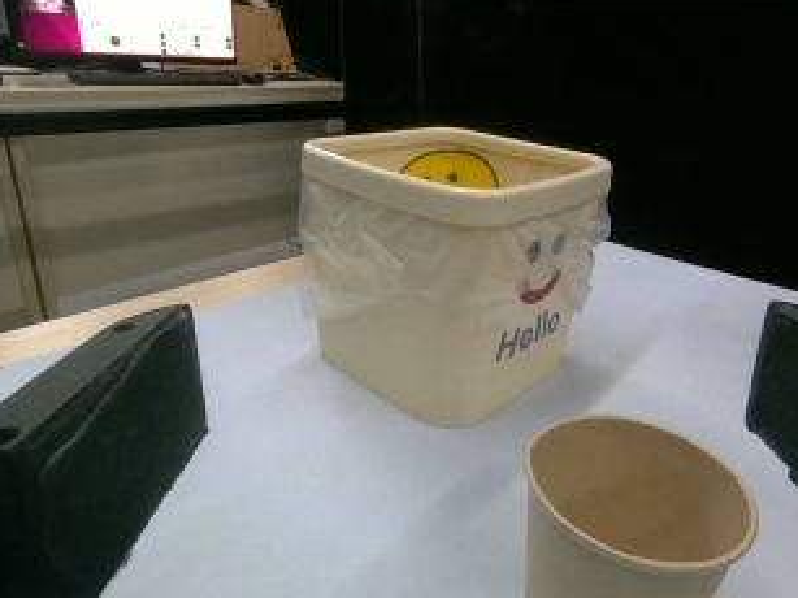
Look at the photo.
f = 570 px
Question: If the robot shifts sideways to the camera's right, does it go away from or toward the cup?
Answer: toward

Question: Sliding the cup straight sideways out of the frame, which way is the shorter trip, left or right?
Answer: right

